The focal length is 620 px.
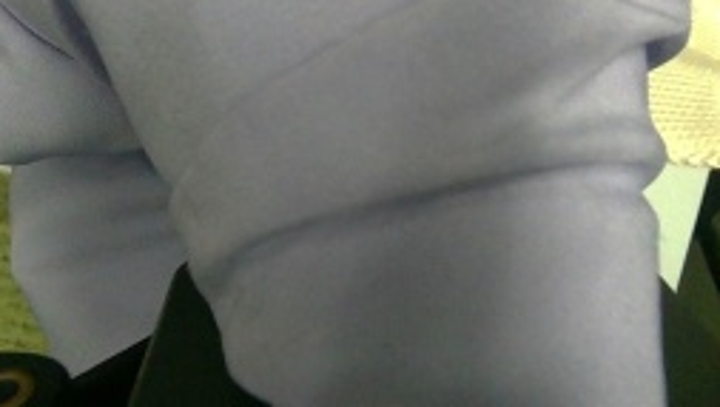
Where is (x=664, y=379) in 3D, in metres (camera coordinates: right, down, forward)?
(0.032, 0.018, 0.068)

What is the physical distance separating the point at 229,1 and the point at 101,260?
89mm

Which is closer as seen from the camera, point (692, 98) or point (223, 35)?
point (223, 35)

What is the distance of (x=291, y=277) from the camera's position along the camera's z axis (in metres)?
0.064

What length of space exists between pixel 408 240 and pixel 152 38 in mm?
36

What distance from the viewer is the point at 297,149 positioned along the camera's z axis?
0.062 m

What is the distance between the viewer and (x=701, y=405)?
0.214 feet

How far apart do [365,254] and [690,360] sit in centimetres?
3.9

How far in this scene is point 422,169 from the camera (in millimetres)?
59

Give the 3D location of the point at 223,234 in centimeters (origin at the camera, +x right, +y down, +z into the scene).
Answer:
(-1.5, 0.3, 6.7)

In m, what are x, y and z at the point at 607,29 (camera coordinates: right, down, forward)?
(0.024, -0.017, 0.059)

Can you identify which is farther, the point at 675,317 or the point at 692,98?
the point at 692,98

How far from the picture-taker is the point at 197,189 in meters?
0.068

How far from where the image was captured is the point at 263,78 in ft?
0.203

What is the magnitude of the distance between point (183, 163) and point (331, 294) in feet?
0.076

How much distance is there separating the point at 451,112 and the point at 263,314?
0.029m

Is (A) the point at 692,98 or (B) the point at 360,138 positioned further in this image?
(A) the point at 692,98

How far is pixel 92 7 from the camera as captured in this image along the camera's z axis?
6.9cm

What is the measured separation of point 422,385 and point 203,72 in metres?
0.039

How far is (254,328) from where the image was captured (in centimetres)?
6.7

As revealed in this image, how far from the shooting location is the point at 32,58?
94mm
